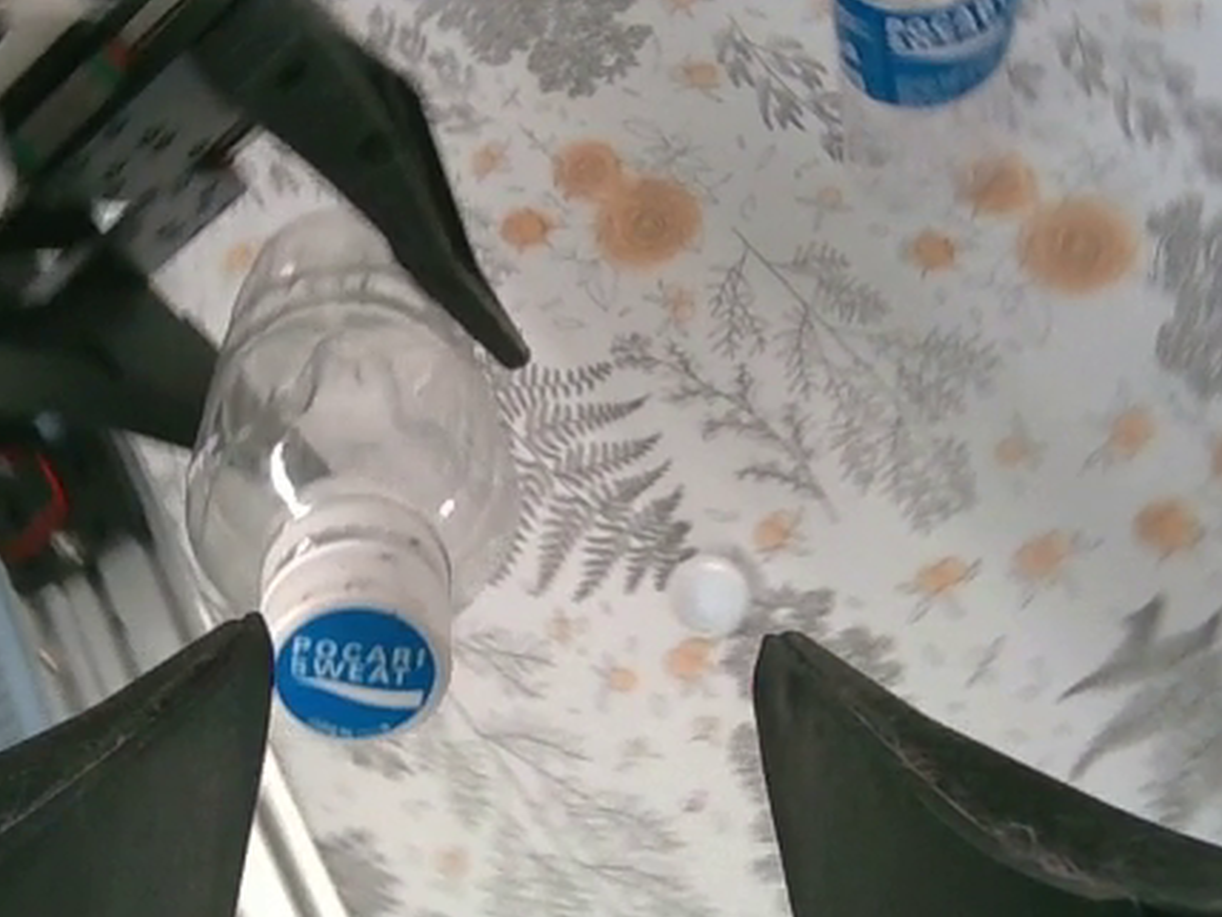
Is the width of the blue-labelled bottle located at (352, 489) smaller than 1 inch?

no

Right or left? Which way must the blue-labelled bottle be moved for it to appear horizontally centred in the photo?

right

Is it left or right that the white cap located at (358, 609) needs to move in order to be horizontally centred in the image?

right

